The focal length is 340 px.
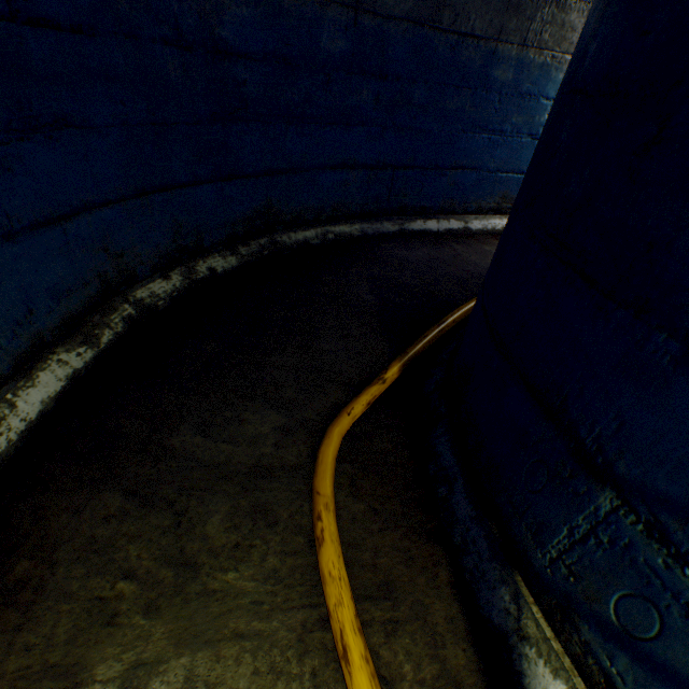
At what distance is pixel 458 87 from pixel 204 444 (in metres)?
3.42

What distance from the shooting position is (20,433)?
1.29 meters

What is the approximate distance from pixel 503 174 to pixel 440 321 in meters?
2.45

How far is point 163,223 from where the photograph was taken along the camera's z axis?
6.64 feet

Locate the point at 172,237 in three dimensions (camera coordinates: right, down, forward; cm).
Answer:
(-106, -66, 212)

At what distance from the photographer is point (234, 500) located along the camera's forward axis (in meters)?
1.22

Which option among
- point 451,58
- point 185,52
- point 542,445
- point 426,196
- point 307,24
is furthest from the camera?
point 426,196

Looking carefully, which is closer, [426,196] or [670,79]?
[670,79]

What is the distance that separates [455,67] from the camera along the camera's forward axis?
2861mm

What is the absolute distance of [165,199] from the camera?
1.99 m

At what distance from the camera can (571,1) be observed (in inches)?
113

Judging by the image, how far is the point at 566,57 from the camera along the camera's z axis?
314cm

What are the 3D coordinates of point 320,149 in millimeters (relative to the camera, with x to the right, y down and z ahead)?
(-191, -1538, 2711)

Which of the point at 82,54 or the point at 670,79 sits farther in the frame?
the point at 82,54

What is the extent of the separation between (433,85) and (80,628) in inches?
150

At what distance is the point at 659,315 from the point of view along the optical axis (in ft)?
1.98

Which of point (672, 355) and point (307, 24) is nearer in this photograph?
point (672, 355)

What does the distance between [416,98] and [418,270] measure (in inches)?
56.6

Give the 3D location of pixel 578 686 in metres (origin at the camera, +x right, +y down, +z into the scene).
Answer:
(0.54, 0.79, 0.80)

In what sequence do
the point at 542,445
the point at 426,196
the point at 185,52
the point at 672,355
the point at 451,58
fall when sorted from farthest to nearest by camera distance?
1. the point at 426,196
2. the point at 451,58
3. the point at 185,52
4. the point at 542,445
5. the point at 672,355

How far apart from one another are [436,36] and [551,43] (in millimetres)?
1181

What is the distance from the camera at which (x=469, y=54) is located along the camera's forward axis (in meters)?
2.84

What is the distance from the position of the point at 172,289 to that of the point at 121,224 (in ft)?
1.54
